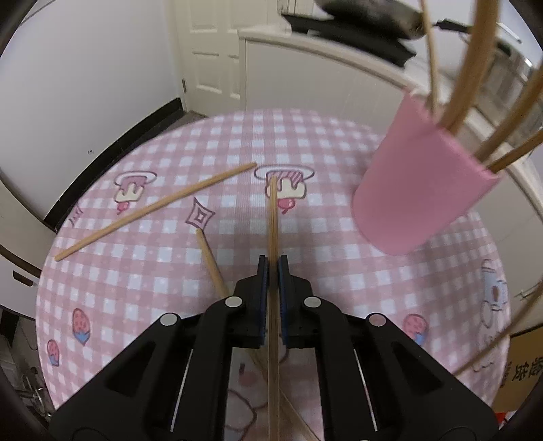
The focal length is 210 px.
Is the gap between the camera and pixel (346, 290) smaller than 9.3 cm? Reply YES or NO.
NO
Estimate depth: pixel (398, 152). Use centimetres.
It's roughly 10.6 cm from the lens.
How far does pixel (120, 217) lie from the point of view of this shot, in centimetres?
15.7 cm or so.
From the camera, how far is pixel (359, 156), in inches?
Approximately 8.4 in.
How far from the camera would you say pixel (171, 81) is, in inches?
About 47.9 in.
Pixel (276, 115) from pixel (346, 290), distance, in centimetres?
My estimate is 21.2 cm.
